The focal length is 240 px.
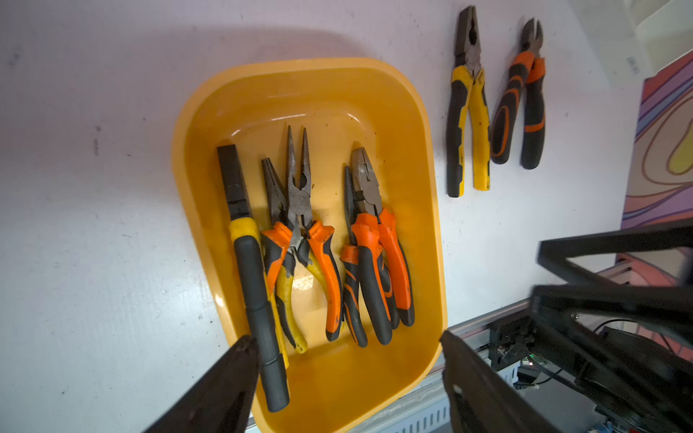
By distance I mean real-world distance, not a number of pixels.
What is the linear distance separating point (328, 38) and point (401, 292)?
0.22 m

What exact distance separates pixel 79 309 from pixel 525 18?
493 millimetres

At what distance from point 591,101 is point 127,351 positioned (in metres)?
0.61

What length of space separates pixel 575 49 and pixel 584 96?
6.3cm

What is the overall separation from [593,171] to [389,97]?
413 millimetres

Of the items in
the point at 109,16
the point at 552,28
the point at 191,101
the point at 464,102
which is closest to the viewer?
the point at 191,101

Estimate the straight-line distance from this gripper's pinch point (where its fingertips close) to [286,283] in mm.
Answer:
120

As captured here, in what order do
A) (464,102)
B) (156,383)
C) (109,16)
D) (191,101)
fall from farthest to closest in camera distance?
(464,102) > (156,383) > (109,16) > (191,101)

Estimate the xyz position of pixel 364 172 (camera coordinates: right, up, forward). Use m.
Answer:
(0.015, 0.034, 0.217)

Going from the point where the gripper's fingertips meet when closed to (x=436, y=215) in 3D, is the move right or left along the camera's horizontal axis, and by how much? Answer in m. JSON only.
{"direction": "right", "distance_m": 0.072}

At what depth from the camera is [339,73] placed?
150mm

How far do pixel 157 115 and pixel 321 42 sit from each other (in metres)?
0.13

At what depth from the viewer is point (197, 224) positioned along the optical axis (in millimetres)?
129

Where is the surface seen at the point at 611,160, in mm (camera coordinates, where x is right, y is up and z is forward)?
(437, 82, 399)

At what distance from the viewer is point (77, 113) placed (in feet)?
0.50

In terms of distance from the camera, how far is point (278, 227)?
0.606 feet

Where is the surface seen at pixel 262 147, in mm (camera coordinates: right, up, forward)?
(-68, 49, 194)

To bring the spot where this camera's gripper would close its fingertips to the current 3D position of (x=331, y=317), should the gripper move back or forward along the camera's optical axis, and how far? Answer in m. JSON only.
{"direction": "forward", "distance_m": 0.113}

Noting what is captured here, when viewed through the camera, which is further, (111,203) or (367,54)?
(367,54)

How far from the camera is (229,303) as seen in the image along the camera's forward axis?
0.14 m

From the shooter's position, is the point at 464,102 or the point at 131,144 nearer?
the point at 131,144

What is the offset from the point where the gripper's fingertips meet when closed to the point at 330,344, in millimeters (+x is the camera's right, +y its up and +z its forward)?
(-16, -72, 146)

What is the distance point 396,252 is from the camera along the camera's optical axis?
0.743 feet

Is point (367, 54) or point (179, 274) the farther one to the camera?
point (367, 54)

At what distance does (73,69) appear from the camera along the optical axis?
148 millimetres

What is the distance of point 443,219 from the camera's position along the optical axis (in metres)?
0.28

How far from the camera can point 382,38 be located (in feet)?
0.72
